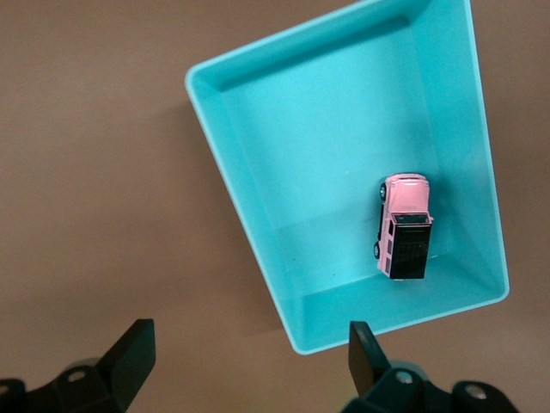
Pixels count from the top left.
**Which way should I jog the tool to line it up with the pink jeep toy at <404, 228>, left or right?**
right

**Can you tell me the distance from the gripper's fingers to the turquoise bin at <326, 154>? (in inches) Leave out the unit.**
11.0

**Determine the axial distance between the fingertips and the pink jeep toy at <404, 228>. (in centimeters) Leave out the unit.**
21.3

